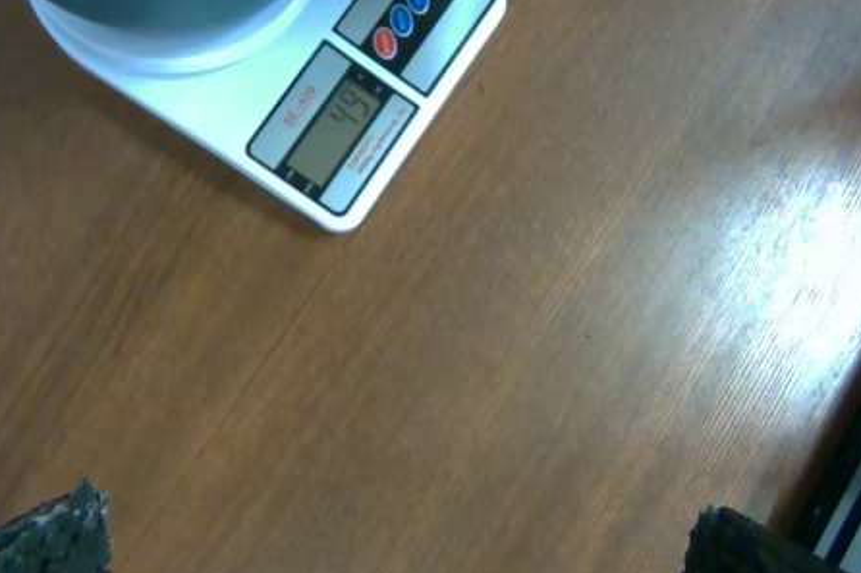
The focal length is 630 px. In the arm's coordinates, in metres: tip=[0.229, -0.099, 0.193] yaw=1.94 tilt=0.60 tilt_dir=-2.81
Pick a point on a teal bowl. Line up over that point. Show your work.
Teal bowl: at (203, 0)
Going straight down, the gripper lands at: (395, 444)
Offset right in the picture ≈ -0.076 m
Offset up in the picture ≈ 0.172 m
Picture right, in the arm's axes = (cos(yaw), sin(yaw)) = (cos(1.94), sin(1.94)) = (-0.361, 0.933)
Picture up, in the arm's axes = (-sin(yaw), cos(yaw)) = (-0.933, -0.361)
Move = offset right × picture right + offset up × picture up = -0.076 × (-0.361, 0.933) + 0.172 × (-0.933, -0.361) = (-0.133, -0.133) m
Goal = tip + move = (0.229, -0.099) + (-0.133, -0.133) = (0.096, -0.232) m
Distance to move = √((-0.133)² + (-0.133)²) = 0.188 m
Already lined up (within 0.02 m)? 0.188 ≥ 0.02, so no
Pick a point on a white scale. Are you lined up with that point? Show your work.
White scale: at (305, 91)
Going straight down, the gripper lands at: (395, 444)
Offset right in the picture ≈ -0.045 m
Offset up in the picture ≈ 0.166 m
Picture right, in the arm's axes = (cos(yaw), sin(yaw)) = (cos(1.94), sin(1.94)) = (-0.361, 0.933)
Picture up, in the arm's axes = (-sin(yaw), cos(yaw)) = (-0.933, -0.361)
Move = offset right × picture right + offset up × picture up = -0.045 × (-0.361, 0.933) + 0.166 × (-0.933, -0.361) = (-0.139, -0.102) m
Goal = tip + move = (0.229, -0.099) + (-0.139, -0.102) = (0.090, -0.201) m
Distance to move = √((-0.139)² + (-0.102)²) = 0.172 m
Lined up (within 0.02 m)? 0.172 ≥ 0.02, so no
